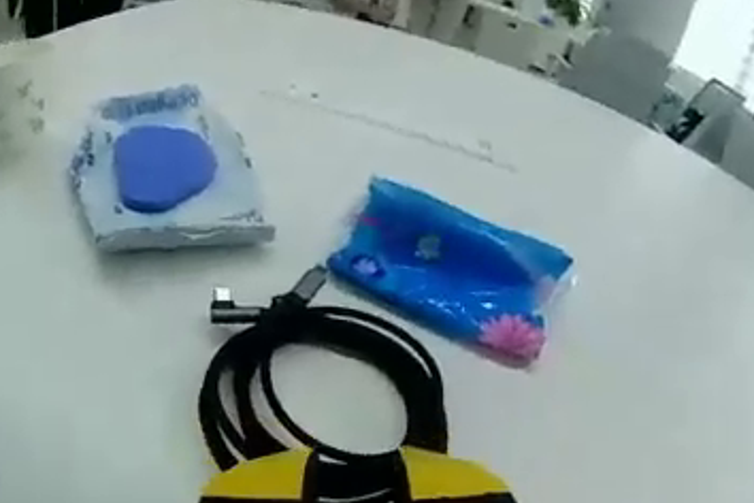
(1) Which is horizontally closer to the image's right edge, the blue pouch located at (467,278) or the blue floral tissue pack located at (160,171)?
Solution: The blue pouch.
(2) If x-coordinates increased from the right edge toward the left edge, would the blue floral tissue pack have a lower x-coordinate than the blue pouch?
Solution: No.
(3) Rotate this image 180 degrees: would the blue floral tissue pack then appear lower than the blue pouch?
Solution: Yes.
